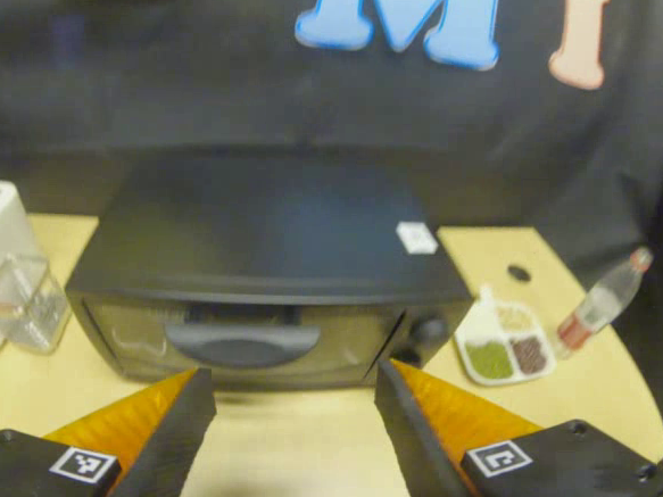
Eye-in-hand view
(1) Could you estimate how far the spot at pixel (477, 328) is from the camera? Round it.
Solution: 19 in
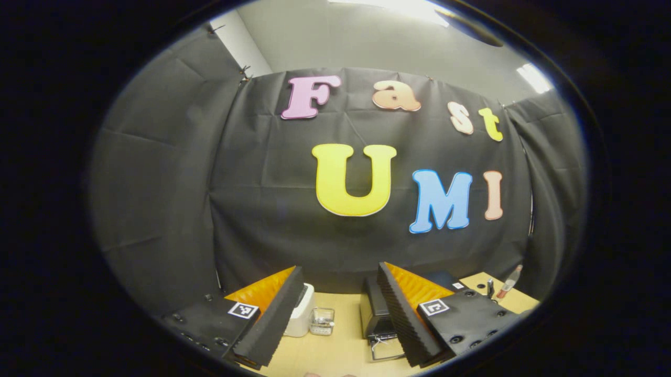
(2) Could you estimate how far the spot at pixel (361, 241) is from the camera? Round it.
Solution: 26 in
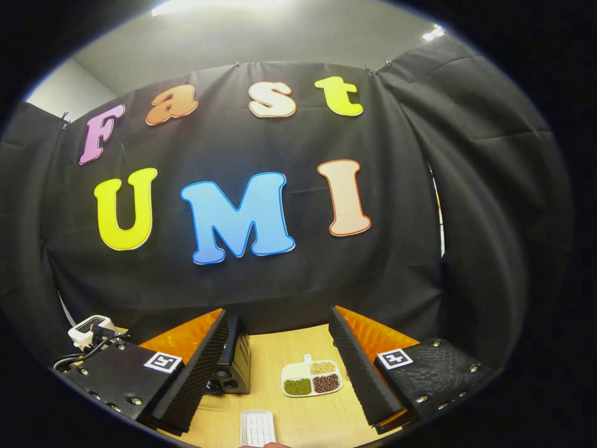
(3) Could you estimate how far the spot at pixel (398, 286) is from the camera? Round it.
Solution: 27 in
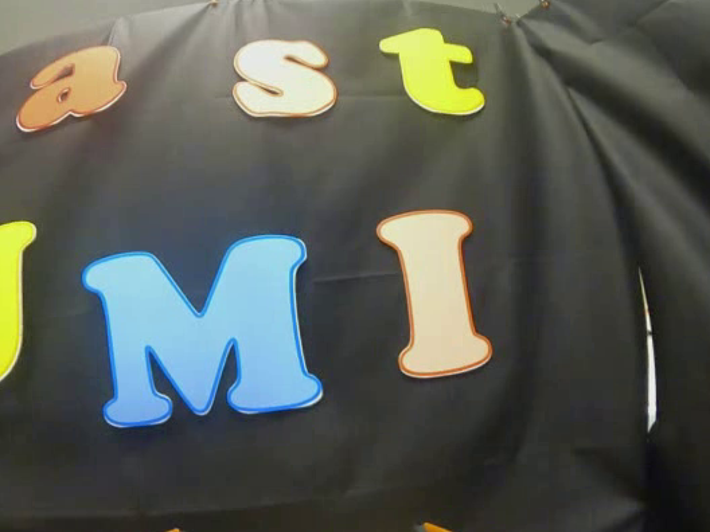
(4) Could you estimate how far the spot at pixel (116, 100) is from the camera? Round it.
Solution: 26 in
